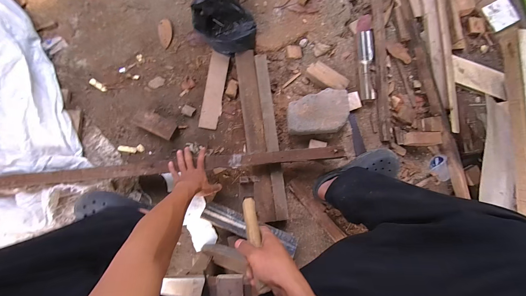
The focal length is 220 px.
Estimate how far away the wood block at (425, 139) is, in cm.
74.9
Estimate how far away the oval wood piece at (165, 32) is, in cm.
74.9
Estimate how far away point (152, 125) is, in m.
0.707
